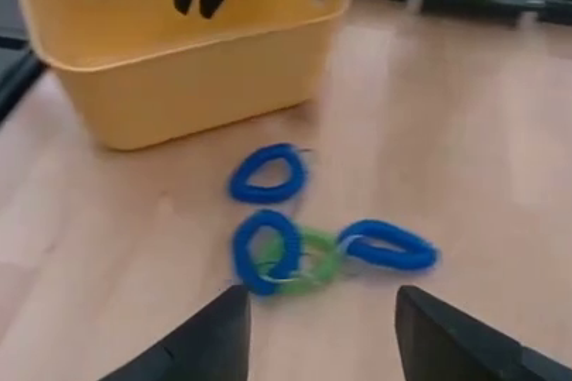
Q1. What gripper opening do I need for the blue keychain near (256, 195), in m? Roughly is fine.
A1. 0.05 meters

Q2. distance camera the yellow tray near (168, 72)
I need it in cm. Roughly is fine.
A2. Its depth is about 28 centimeters.

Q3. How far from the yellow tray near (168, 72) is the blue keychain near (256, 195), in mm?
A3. Straight line: 92 millimeters.

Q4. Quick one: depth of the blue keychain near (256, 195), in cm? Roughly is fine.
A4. About 30 centimeters from the camera.

